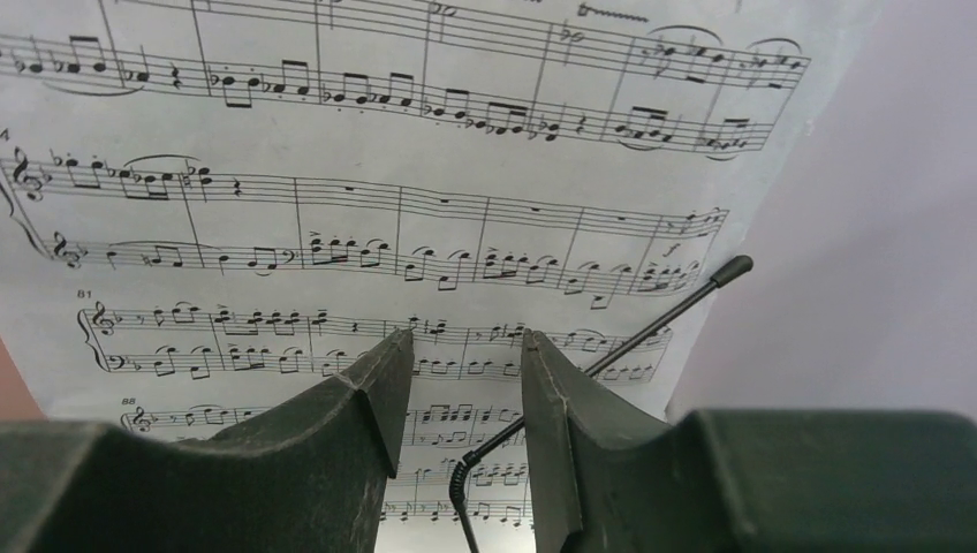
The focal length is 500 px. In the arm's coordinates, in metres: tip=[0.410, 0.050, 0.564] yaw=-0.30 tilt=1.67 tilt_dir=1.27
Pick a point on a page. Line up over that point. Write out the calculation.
Page: pixel (313, 173)
Where the gripper would land: (463, 348)
Gap right in the picture ≈ -0.034 m
Gap up in the picture ≈ 0.007 m
Picture right, in the arm's axes = (cos(yaw), sin(yaw)) = (cos(-0.30), sin(-0.30)) = (0.955, -0.296)
Picture up, in the arm's axes = (-sin(yaw), cos(yaw)) = (0.296, 0.955)
Move = gap right * picture right + gap up * picture up = -0.034 * (0.955, -0.296) + 0.007 * (0.296, 0.955) = (-0.030, 0.017) m
New position = tip + move = (0.410, 0.050) + (-0.030, 0.017) = (0.380, 0.067) m
Length of the move = sqrt((-0.030)^2 + 0.017^2) = 0.034 m
Lined up already (within 0.02 m)? 0.034 >= 0.02, so no
